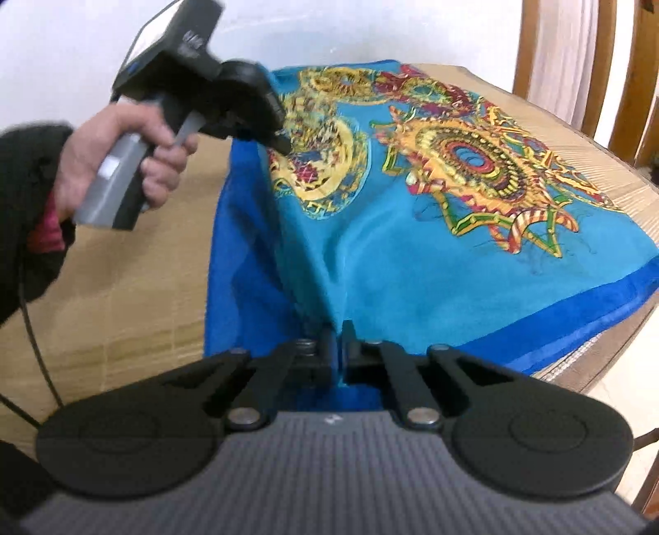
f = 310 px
How much distance separates the camera from the spot at (119,66)? 0.47 m
Distance of the spot at (230,375) from camera < 0.06 m? Answer yes or no. no
The spot at (100,281) from the spot at (230,375), distance? 0.21 m
what is distance of the spot at (208,233) to the camera 0.23 m
distance from the spot at (310,46) to the spot at (119,66)? 0.49 m
